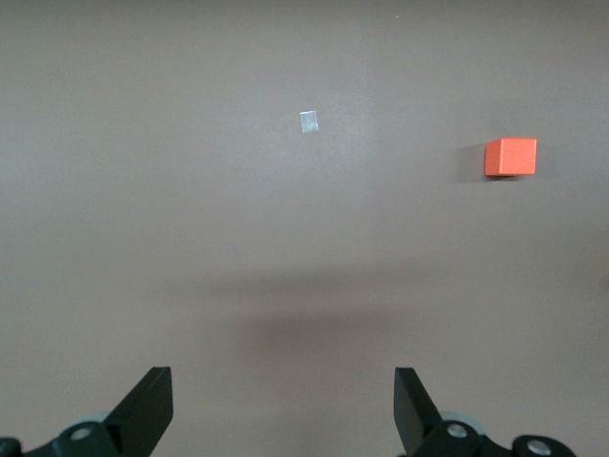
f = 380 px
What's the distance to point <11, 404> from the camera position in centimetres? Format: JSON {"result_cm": 61}
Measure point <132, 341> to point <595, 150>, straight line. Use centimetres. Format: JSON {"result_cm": 77}
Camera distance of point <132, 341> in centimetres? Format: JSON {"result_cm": 60}
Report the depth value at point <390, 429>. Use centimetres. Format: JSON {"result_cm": 60}
